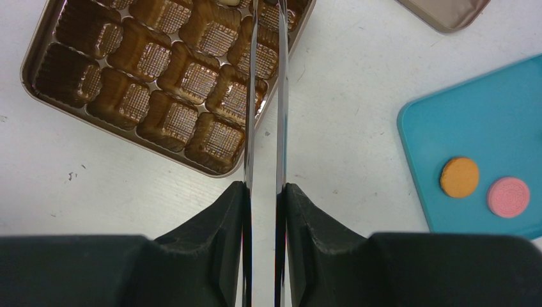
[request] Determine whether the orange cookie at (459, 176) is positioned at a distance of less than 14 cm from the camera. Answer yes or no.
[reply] No.
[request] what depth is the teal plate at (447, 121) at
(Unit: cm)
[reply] The teal plate at (447, 121) sits about 29.0 cm away.
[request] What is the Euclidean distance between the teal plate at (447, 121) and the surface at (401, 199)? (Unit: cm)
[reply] They're about 9.6 cm apart.
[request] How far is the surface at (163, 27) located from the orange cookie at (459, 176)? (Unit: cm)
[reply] approx 33.1 cm
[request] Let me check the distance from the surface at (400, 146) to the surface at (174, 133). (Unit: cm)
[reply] I'd say 23.1 cm.
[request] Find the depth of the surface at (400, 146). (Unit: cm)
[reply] It's roughly 29.2 cm from the lens.
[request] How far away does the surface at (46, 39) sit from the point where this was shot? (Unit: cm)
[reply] Around 21.4 cm.
